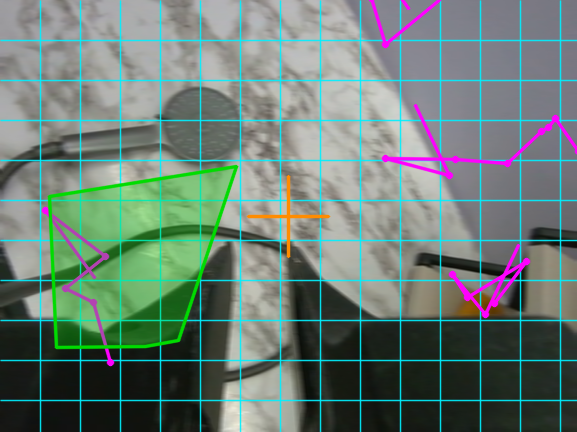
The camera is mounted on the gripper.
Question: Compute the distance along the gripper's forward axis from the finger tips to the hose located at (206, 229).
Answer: 23.5 centimeters.

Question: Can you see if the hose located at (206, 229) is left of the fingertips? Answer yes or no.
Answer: Yes.

